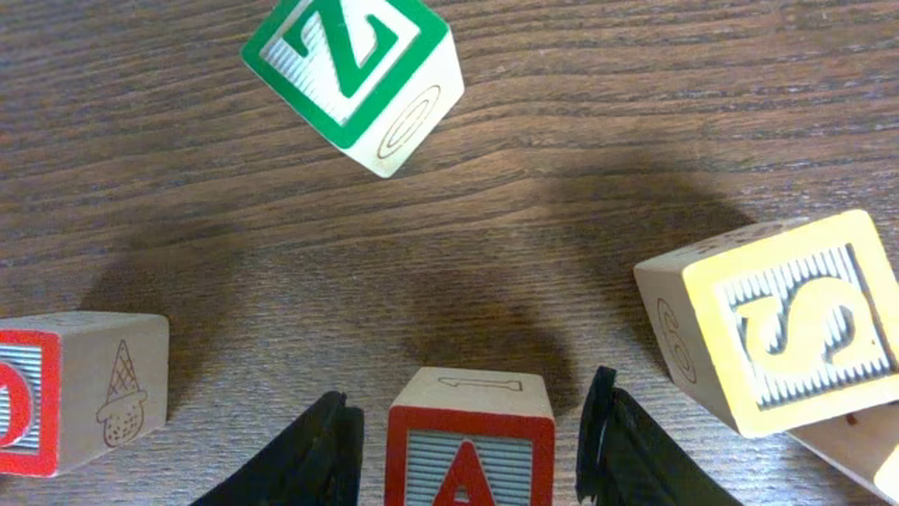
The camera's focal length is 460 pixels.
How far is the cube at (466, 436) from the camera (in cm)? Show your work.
True span ≈ 3.0 cm
Edges: (388, 436), (554, 436)
Span in pixels = 554 - 388 = 166 px
Depth = focal length * true span / span in pixels = 460 * 3.0 / 166 = 8.3 cm
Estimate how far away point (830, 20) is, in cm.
10.6
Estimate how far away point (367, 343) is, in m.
0.117
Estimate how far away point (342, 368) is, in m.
0.118
